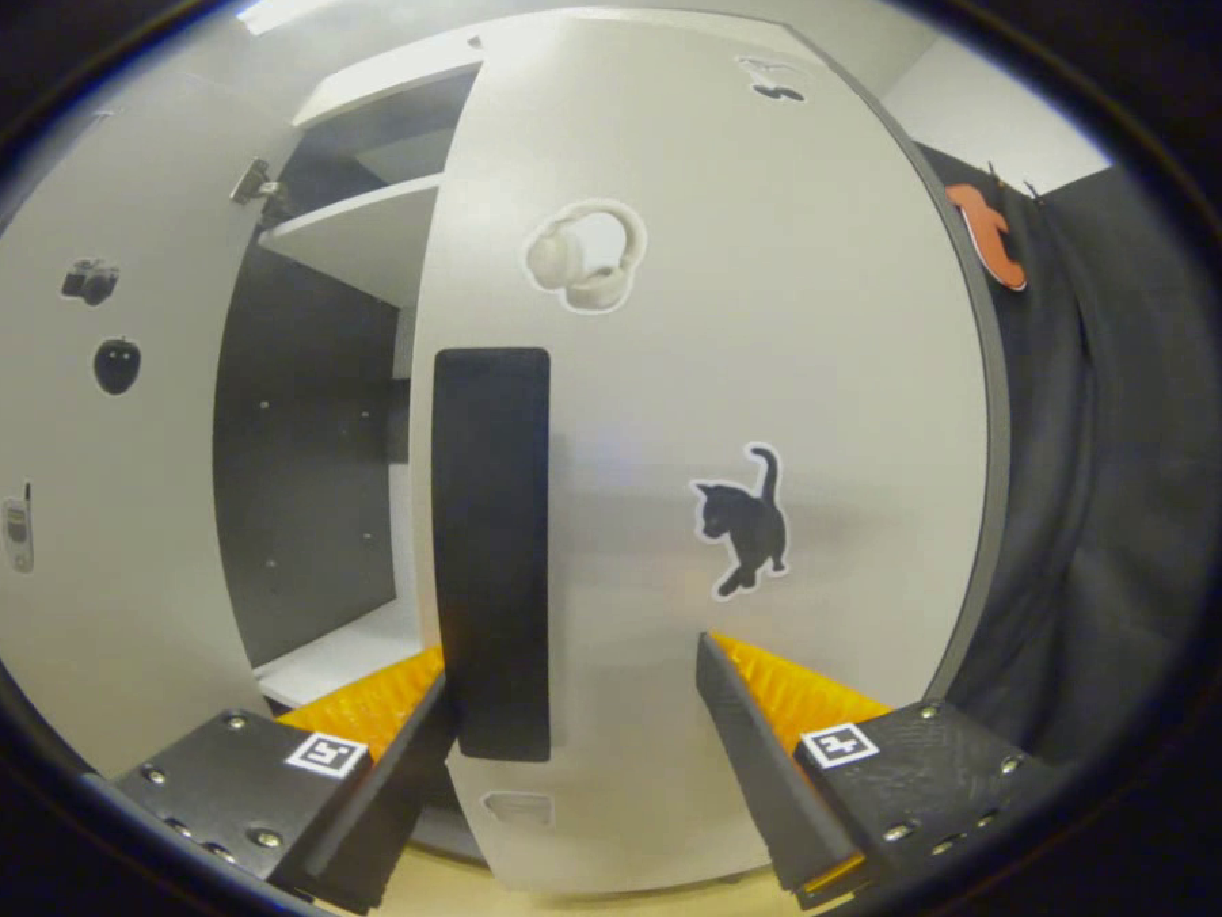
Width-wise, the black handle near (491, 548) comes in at 3.1cm.
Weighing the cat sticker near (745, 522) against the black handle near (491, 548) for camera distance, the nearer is the black handle.
